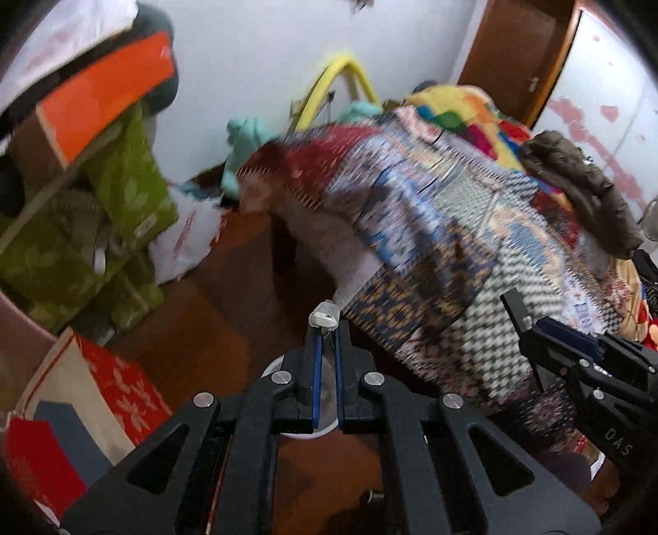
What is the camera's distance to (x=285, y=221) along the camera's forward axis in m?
0.526

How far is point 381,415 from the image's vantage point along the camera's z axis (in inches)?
2.52

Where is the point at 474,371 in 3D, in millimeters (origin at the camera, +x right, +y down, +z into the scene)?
(248, 180, 351)

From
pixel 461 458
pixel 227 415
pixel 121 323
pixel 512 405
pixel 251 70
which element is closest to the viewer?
pixel 461 458

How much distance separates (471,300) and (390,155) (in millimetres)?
273

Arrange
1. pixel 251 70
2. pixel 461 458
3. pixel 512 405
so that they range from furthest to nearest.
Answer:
pixel 251 70 → pixel 512 405 → pixel 461 458

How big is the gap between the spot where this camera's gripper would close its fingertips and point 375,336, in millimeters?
304

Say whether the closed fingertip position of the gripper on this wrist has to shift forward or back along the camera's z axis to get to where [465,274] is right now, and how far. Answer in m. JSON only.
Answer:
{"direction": "forward", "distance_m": 0.226}

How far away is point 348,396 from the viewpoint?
7.1 centimetres

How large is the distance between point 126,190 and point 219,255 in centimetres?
50.9

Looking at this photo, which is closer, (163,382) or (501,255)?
(501,255)

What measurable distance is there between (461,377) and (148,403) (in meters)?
0.665

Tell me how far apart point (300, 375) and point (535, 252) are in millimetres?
548

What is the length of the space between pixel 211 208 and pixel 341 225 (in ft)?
1.737

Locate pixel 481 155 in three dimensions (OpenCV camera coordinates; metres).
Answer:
(0.482, -0.347, 0.640)

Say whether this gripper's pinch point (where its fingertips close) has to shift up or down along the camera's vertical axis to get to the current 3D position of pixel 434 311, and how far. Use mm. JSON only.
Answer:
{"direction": "down", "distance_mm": 41}

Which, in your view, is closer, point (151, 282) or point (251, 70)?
point (151, 282)

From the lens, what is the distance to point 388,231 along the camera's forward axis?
0.357 metres

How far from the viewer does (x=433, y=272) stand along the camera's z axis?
1.226ft

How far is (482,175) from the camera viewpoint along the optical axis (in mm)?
536

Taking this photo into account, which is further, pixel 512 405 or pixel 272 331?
pixel 272 331

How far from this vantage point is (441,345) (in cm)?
38.2

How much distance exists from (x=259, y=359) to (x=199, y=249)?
40.8cm

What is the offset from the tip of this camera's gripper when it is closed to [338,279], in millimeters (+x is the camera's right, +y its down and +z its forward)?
(15, -12, 292)

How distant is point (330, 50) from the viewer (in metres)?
0.902

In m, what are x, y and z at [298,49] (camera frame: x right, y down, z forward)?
(-0.134, -0.946, 0.799)

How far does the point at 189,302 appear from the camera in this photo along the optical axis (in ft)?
2.331
